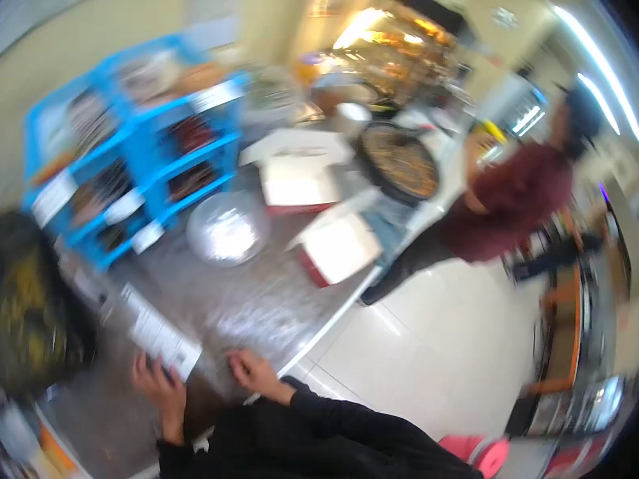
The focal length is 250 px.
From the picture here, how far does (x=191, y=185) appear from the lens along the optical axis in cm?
52.8

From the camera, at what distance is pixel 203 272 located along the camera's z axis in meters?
0.506

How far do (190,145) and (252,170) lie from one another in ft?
0.698

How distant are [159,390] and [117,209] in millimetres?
346

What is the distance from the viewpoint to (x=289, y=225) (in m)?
0.623

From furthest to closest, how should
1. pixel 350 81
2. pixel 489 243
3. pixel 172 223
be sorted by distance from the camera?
pixel 489 243, pixel 350 81, pixel 172 223

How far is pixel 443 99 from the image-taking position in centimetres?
131.0

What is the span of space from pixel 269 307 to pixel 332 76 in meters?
0.765

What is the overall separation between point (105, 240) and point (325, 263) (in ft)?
1.728

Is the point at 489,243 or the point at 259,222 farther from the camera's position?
the point at 489,243

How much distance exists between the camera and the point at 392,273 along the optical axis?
125.0 cm

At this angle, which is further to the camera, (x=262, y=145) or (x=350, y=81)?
(x=350, y=81)

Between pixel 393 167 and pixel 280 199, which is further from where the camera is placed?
pixel 393 167

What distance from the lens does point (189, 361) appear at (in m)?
0.423

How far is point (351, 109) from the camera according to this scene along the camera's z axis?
0.735 m

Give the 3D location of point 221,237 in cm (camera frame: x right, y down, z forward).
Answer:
(-22.0, -0.4, 52.5)

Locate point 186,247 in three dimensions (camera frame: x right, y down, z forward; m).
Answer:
(-0.301, 0.018, 0.503)

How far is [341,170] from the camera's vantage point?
0.700 m

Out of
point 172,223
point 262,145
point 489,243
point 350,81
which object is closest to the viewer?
point 172,223

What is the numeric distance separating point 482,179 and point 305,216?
57.2 cm

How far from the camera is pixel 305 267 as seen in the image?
602mm

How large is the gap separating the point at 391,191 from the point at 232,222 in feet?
1.686

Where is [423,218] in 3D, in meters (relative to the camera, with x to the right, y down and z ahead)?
(0.390, -0.078, 0.859)
